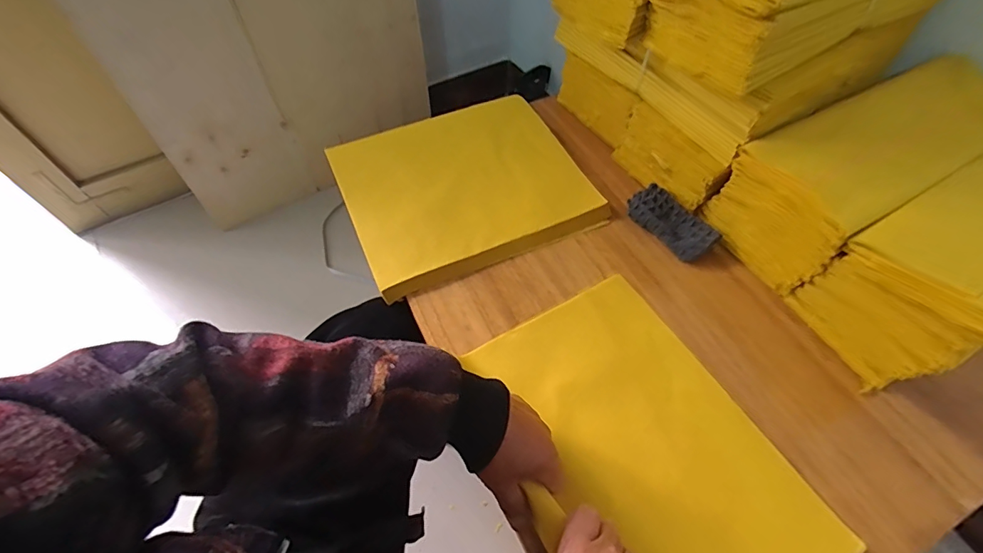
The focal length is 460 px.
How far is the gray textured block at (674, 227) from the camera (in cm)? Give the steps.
Endpoints: (635, 193), (707, 251)
Real size ~ 11.5 cm
Size in pixels = sqrt((707 - 635)**2 + (251 - 193)**2) = 92 px
Distance from the camera = focal length * real size / size in pixels = 460 * 11.5 / 92 = 57.5 cm
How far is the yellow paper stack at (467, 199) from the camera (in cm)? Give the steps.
Endpoints: (356, 236), (570, 155)
Real size ~ 29.9 cm
Size in pixels = sqrt((570 - 356)**2 + (236 - 155)**2) = 229 px
Distance from the camera = focal length * real size / size in pixels = 460 * 29.9 / 229 = 60.1 cm
